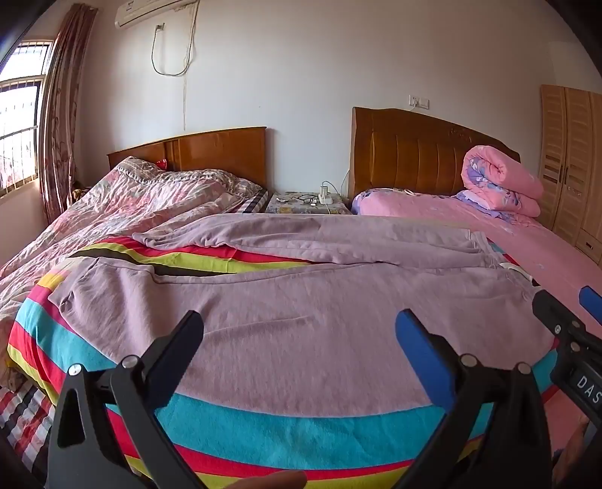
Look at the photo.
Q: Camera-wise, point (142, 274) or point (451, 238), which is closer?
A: point (142, 274)
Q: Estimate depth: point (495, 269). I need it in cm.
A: 36.3 cm
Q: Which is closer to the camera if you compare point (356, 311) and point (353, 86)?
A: point (356, 311)
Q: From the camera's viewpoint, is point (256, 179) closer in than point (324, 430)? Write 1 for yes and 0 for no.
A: 0
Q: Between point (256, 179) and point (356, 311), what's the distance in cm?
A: 155.8 cm
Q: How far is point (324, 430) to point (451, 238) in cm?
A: 57.2 cm
